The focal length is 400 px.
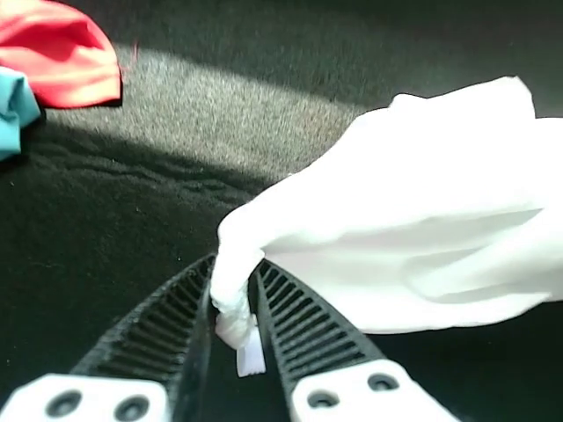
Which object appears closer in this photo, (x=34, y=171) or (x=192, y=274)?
(x=192, y=274)

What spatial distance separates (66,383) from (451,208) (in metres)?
0.128

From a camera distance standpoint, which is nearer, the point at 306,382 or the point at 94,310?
the point at 306,382

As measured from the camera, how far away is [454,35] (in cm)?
26.3

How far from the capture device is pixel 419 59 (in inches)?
10.15

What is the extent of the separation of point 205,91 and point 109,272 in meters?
0.117

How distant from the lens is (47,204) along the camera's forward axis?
22.0 cm

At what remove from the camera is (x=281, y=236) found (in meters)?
0.134

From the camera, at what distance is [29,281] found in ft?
0.694

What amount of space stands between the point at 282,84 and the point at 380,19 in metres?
0.081

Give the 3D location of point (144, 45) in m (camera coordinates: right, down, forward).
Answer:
(-0.077, -0.097, 0.244)

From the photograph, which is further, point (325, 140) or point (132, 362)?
point (325, 140)

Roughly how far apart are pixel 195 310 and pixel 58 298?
0.142m

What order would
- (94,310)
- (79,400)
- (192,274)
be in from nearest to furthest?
(79,400) < (192,274) < (94,310)

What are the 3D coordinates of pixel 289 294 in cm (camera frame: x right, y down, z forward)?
(0.5, 2.5, 11.1)

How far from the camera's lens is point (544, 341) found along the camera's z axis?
229 mm

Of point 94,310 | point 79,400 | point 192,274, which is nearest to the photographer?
point 79,400

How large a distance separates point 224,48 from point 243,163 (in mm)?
75

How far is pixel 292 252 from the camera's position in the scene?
14.2 cm

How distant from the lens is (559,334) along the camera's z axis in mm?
230

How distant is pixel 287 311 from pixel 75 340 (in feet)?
0.505

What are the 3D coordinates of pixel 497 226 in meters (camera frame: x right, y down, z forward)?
(0.085, 0.008, 0.152)

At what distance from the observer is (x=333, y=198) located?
137 millimetres
